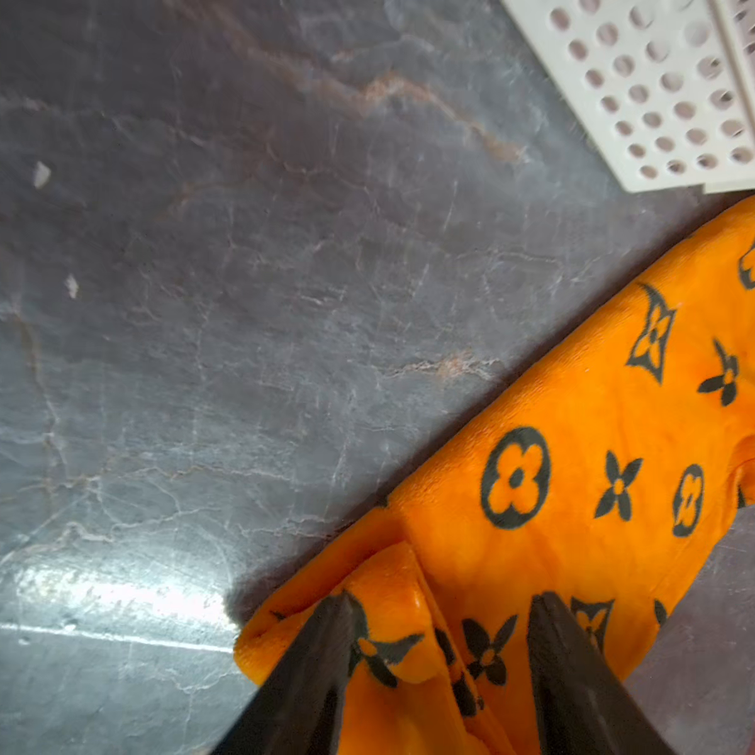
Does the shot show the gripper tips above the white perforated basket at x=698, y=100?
no

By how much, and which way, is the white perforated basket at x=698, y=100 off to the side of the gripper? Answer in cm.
11.0 cm to the right

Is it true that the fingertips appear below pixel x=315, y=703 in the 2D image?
no

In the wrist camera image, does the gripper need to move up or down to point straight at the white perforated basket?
up

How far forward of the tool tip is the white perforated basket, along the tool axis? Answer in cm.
14.8 cm

